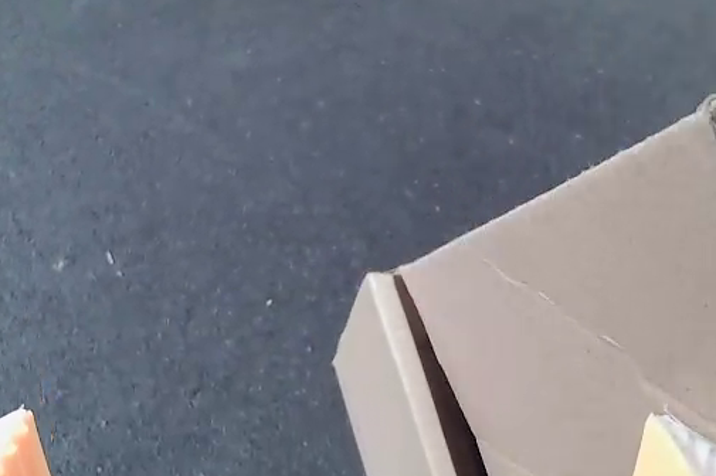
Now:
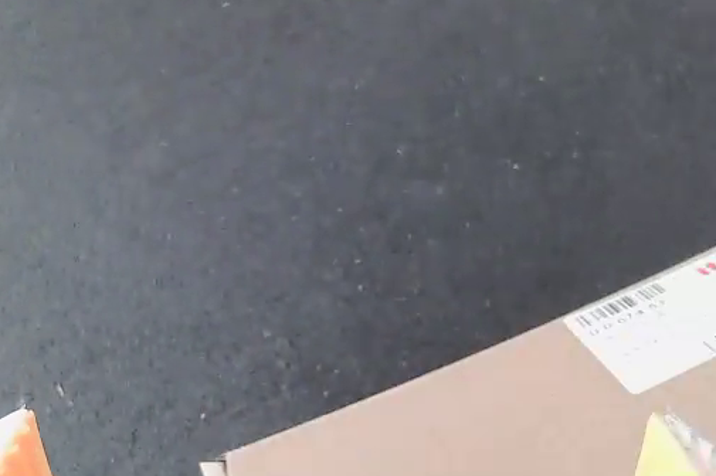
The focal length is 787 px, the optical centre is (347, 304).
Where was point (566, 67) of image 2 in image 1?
[622, 66]
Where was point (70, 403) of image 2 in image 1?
[117, 271]
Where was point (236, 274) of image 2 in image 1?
[316, 174]
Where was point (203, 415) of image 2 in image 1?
[267, 302]
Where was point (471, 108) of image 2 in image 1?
[542, 80]
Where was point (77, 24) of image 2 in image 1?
out of view
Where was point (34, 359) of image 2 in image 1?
[82, 222]
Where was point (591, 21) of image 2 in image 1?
[643, 37]
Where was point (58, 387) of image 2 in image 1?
[106, 254]
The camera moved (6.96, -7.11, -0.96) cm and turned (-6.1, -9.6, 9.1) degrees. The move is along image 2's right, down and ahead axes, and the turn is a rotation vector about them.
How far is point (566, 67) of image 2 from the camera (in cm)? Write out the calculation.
In image 1: (622, 66)
Lens distortion: too large to triangulate
Estimated depth ≈ 30.9 cm
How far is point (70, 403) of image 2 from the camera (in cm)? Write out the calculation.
In image 1: (117, 271)
Lens distortion: too large to triangulate
Estimated depth ≈ 29.1 cm
